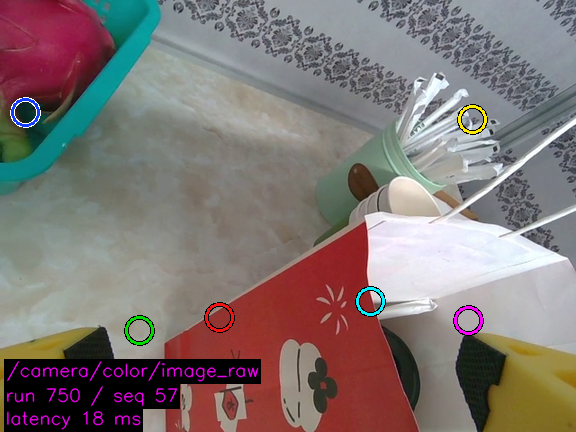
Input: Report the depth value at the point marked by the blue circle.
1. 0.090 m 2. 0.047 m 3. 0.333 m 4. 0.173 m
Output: 3.
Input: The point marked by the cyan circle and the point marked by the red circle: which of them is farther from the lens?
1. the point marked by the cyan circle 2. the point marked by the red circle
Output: 2.
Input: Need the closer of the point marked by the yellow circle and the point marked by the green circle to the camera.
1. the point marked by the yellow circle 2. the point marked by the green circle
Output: 2.
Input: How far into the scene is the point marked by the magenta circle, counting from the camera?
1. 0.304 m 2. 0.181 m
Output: 1.
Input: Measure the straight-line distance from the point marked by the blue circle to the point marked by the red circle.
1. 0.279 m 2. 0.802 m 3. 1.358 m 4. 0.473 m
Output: 1.
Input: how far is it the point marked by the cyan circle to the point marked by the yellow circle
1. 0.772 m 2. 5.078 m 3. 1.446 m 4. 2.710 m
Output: 1.
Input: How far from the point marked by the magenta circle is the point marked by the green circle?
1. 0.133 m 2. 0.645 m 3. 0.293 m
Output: 3.
